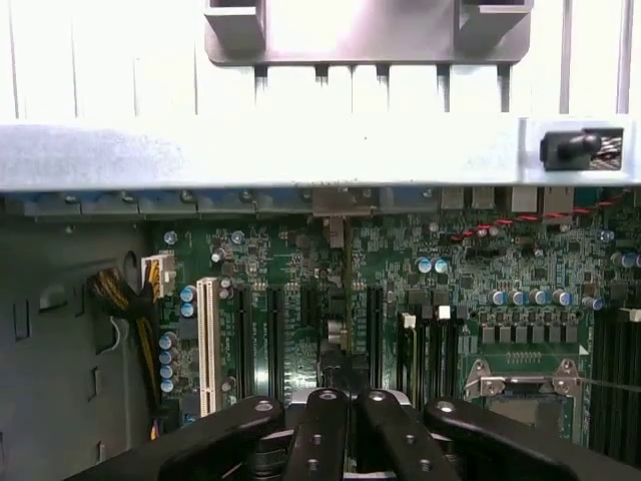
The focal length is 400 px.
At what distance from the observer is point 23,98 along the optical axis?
25.7 cm

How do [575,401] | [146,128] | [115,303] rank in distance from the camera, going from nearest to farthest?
1. [146,128]
2. [115,303]
3. [575,401]

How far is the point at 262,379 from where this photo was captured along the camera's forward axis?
0.250 meters

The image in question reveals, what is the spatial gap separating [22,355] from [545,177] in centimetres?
18.2

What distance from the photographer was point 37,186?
93 mm

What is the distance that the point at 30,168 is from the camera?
9.3cm

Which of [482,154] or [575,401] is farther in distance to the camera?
[575,401]

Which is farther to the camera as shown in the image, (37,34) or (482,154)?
(37,34)

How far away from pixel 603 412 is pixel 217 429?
0.269 meters

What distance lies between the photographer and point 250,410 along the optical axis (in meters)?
0.100

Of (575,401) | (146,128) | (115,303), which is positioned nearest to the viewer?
(146,128)

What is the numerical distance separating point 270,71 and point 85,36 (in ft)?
0.410

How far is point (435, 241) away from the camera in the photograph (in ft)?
0.805

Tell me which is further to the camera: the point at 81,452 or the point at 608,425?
the point at 608,425

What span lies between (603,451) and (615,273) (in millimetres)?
116

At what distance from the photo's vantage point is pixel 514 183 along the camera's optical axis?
94mm

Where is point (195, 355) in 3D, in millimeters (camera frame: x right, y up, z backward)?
(-79, -70, -250)

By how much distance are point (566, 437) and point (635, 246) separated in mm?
130

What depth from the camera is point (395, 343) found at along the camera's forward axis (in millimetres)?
249

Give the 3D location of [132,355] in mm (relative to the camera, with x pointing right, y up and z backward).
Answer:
(-110, -65, -231)

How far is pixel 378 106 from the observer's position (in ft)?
0.855

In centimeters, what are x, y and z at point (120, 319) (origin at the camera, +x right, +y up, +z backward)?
(-10.2, -3.8, -20.2)

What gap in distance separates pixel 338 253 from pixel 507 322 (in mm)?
116
